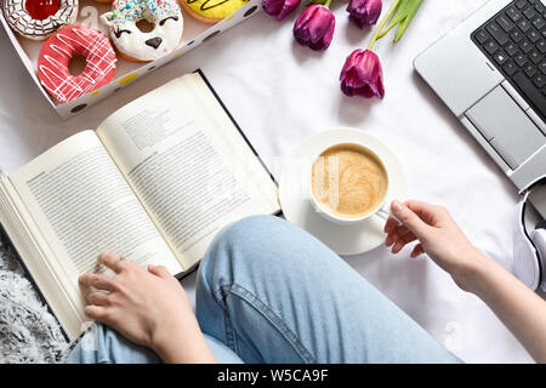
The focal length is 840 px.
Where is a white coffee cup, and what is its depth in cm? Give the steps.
Position in the image: (336, 217)
Edges: (319, 152), (385, 220)
Span in pixels = √((385 - 319)² + (220 - 152)²) = 95 px
Real span ≈ 10.4 cm
Depth = focal length × real span / span in pixels = 840 × 10.4 / 95 = 92.0 cm
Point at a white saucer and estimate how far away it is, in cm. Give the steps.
Position in the image: (306, 209)
Edges: (305, 140), (370, 250)
Span in pixels = √((370 - 305)² + (250 - 140)²) = 128 px
Real span ≈ 14.7 cm
Depth = focal length × real span / span in pixels = 840 × 14.7 / 128 = 96.5 cm
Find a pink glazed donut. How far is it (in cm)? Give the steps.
Position in the image: (63, 56)
Edges: (41, 83), (109, 41)
Span in pixels = √((109 - 41)² + (83 - 41)²) = 80 px
Real span ≈ 9.0 cm
Depth = focal length × real span / span in pixels = 840 × 9.0 / 80 = 94.5 cm
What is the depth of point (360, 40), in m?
1.020
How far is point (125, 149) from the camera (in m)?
0.957
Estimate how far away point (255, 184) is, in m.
0.968
